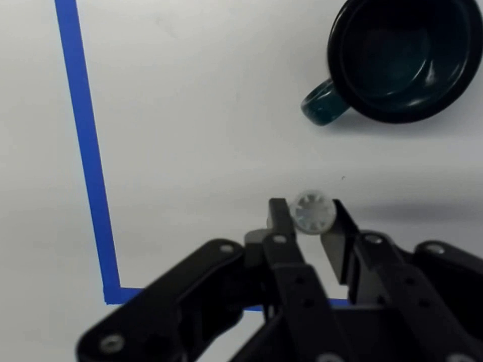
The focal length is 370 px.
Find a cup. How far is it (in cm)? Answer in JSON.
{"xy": [407, 43], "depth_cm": 32.2}
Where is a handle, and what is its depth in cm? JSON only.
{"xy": [324, 106], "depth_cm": 28.7}
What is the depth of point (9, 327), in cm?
51.4
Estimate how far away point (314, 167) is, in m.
0.377
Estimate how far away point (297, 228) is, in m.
0.150
